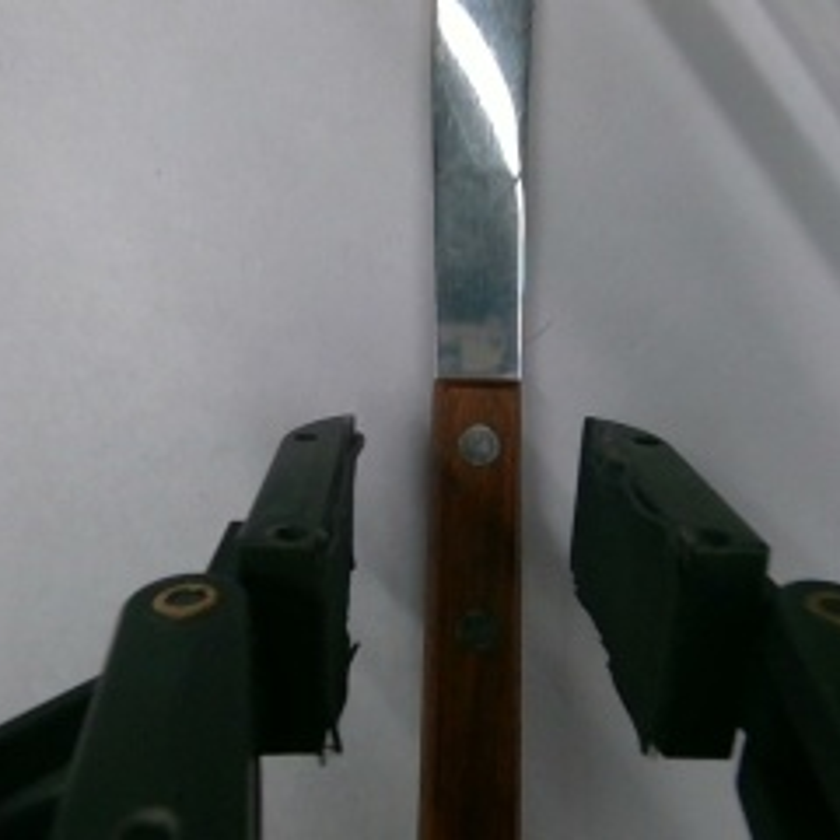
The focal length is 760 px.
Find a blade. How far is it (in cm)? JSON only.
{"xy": [481, 47], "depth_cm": 11.7}
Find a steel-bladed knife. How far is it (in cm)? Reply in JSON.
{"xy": [491, 253], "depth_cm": 11.8}
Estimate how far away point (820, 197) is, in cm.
12.2
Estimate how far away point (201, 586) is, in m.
0.069
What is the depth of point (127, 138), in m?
0.118
